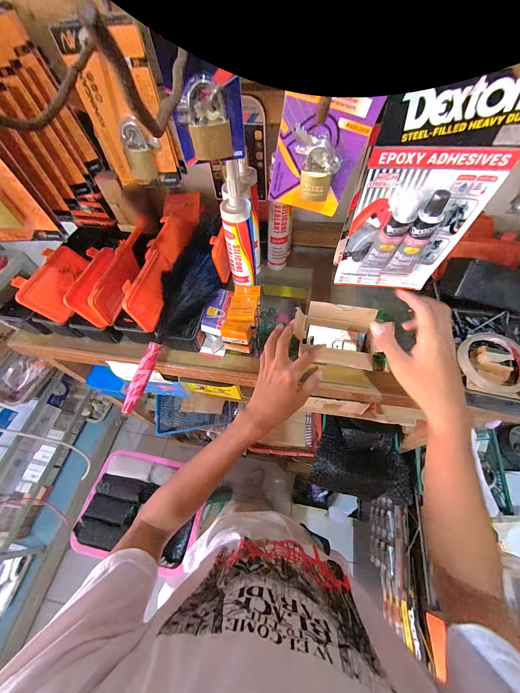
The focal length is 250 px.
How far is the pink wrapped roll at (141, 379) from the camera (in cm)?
40.8
